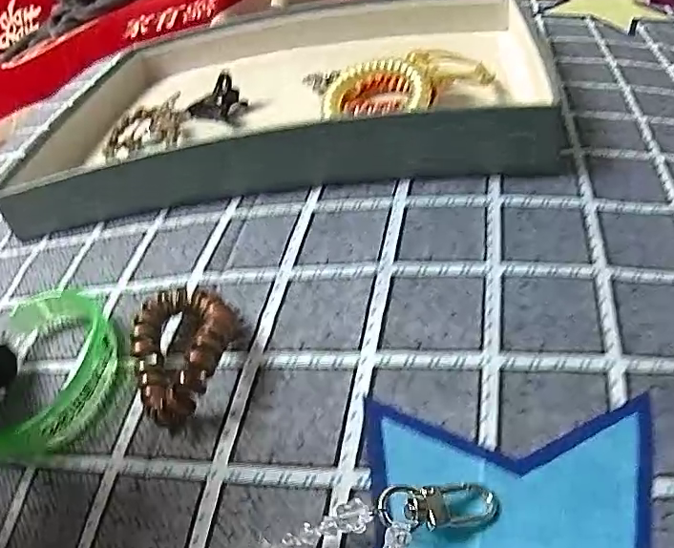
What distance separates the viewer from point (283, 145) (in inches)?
10.05

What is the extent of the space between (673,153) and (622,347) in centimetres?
13.7

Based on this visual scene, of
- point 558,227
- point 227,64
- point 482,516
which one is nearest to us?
point 482,516

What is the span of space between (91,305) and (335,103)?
0.156 meters

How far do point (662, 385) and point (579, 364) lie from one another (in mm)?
27

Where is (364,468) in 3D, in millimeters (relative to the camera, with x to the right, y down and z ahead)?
(7, 54, 158)

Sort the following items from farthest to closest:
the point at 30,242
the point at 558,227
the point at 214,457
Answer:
the point at 30,242 > the point at 558,227 > the point at 214,457

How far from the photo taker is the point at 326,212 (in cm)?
25.5

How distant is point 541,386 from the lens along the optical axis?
0.166 m

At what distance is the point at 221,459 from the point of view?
0.558 ft

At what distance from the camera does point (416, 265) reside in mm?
217

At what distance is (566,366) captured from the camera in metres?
0.170

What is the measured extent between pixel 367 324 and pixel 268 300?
0.136ft

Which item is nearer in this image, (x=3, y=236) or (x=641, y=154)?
(x=641, y=154)

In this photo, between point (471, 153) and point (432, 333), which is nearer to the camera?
point (432, 333)

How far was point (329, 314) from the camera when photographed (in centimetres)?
20.7

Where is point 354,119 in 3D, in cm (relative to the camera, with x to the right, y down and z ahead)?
(0.6, -6.6, 24.3)

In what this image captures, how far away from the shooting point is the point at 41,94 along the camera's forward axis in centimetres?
117.3

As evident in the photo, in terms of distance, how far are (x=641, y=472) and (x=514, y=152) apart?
0.149 meters

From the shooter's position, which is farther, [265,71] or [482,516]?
[265,71]

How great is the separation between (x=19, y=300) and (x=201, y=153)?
116 millimetres

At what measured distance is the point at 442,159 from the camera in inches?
9.89

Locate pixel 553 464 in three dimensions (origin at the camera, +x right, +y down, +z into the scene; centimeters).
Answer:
(5.9, 5.0, 14.6)
